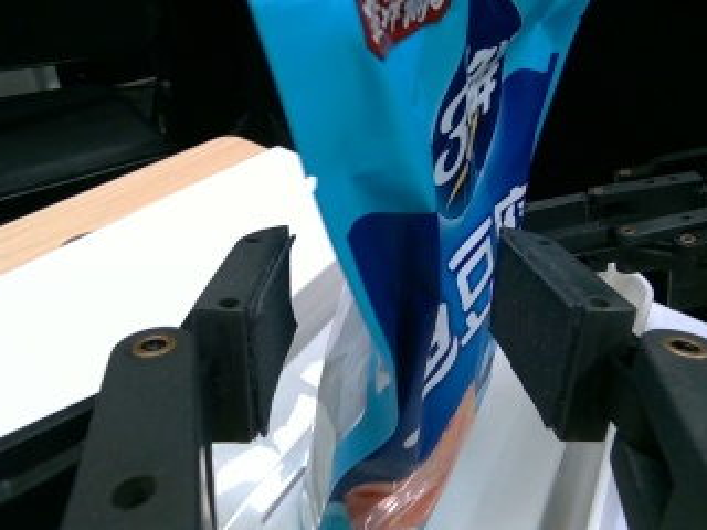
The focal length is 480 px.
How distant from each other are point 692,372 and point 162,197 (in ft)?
1.60

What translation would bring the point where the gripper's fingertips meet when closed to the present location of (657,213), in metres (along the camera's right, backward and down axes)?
(0.140, -0.120, -0.021)

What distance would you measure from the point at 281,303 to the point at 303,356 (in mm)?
235

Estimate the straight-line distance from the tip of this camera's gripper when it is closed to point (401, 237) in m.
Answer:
0.008

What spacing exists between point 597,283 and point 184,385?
69 millimetres

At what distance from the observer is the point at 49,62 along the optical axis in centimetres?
81.7

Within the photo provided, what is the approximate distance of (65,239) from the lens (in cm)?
41.9

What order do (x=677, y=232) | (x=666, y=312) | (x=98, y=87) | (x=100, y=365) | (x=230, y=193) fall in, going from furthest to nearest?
(x=98, y=87), (x=230, y=193), (x=666, y=312), (x=100, y=365), (x=677, y=232)

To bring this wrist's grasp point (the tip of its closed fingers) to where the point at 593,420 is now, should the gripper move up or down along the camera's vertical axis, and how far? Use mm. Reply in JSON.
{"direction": "down", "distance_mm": 31}

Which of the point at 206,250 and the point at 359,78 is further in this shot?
the point at 206,250

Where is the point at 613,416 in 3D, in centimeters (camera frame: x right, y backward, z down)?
(4.1, -7.5, 2.4)

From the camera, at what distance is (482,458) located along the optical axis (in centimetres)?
27.7

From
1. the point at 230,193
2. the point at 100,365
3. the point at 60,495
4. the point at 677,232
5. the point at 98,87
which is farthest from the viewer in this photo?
the point at 98,87

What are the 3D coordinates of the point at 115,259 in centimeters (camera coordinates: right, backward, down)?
(-18.8, -38.2, -0.4)

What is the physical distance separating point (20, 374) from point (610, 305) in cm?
33.3

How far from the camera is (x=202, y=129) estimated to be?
1.29m

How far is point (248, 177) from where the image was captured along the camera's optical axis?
0.50 m

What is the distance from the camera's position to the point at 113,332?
1.069ft

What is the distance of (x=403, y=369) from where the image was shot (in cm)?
10.4

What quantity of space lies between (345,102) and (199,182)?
0.43 m

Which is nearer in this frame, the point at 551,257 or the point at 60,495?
the point at 60,495

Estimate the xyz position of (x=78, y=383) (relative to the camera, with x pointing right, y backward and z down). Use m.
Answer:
(-0.167, -0.293, 0.072)

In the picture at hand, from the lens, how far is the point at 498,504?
0.26m

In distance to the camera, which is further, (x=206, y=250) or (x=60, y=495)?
(x=206, y=250)

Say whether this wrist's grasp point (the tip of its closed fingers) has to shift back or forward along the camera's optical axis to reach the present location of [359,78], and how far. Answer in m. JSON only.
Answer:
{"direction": "back", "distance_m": 0.029}

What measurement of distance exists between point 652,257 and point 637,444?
172 millimetres

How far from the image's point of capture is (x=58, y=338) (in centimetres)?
31.7
